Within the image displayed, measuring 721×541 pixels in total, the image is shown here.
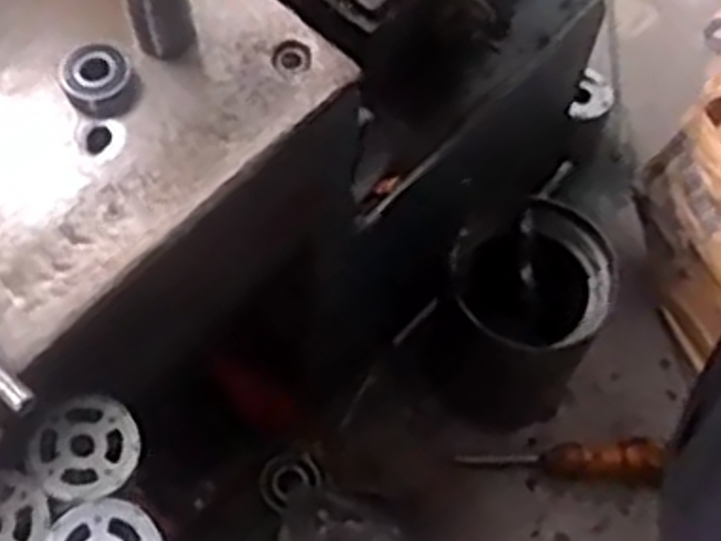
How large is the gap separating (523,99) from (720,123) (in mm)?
149

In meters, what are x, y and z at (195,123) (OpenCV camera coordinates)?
(-0.079, -0.070, 0.553)

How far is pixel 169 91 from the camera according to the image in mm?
560

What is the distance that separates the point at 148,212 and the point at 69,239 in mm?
38

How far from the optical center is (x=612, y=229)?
41.65 inches

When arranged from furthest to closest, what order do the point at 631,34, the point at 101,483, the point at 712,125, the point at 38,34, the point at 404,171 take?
the point at 631,34, the point at 712,125, the point at 404,171, the point at 38,34, the point at 101,483

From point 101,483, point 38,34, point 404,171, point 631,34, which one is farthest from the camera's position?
point 631,34

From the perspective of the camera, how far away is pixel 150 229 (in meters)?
0.530

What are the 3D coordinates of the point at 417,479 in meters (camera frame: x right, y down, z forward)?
(0.043, 0.162, 0.922)

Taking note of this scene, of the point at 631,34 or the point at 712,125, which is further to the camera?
the point at 631,34

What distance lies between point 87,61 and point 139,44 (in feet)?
0.100

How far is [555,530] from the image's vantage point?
93.2 cm

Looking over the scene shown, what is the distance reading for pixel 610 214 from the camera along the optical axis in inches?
41.57

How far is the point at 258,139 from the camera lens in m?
0.551

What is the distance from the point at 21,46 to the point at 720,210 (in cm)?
53.9

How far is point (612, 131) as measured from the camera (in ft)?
3.507

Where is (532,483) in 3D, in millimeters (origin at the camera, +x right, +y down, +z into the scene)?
(135, 168, 946)

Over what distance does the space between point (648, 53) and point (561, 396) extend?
39.1 cm

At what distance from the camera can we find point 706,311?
2.974 feet

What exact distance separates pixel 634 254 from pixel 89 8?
23.51 inches

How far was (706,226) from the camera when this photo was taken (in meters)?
0.891

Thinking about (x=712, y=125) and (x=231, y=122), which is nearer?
(x=231, y=122)

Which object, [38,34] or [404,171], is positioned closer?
[38,34]
